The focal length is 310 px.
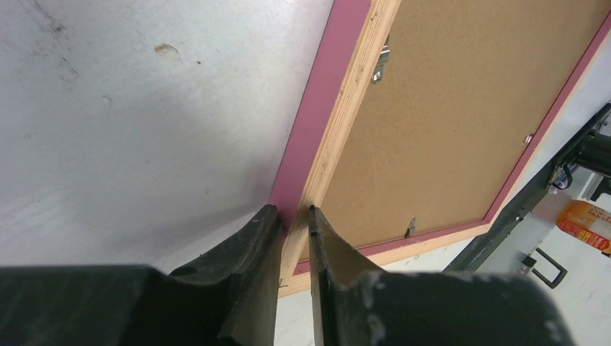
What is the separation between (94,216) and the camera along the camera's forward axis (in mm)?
108

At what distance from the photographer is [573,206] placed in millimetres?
888

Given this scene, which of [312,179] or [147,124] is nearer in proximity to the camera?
[147,124]

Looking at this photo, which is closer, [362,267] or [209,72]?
[362,267]

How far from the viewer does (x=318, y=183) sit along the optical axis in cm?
14.5

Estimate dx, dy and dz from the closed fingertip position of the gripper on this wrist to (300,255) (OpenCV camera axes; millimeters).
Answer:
(3, 24, 13)

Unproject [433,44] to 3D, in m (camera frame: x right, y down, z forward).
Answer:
(0.071, -0.072, 0.169)

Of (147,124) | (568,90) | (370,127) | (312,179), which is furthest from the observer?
(568,90)

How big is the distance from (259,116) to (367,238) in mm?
137

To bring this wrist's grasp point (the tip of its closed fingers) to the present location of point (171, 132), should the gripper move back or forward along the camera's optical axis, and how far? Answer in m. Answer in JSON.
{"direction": "back", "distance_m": 0.039}

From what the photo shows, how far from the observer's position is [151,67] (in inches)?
3.83

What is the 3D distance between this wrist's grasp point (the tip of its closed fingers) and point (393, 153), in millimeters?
84

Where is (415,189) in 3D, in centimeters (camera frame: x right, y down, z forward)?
(8.6, 0.9, 23.9)

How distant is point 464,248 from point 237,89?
0.42 metres

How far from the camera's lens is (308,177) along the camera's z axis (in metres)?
0.14

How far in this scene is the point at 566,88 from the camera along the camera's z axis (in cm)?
34.7

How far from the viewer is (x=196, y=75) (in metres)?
0.11

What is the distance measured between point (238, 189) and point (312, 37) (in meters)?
0.07

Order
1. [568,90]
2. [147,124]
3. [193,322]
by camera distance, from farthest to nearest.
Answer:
[568,90] > [147,124] > [193,322]

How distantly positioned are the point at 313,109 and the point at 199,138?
0.05 meters

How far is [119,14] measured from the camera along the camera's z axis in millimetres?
86

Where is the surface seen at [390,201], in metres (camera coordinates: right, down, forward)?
(0.063, 0.018, 0.224)

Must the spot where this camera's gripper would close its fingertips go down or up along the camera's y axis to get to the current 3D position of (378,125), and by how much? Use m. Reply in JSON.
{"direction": "up", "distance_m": 0.045}

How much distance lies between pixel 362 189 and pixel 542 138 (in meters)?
0.30

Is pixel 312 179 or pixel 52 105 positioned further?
pixel 312 179

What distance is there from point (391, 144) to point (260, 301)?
13.6 cm

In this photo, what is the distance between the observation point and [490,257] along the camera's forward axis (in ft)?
1.87
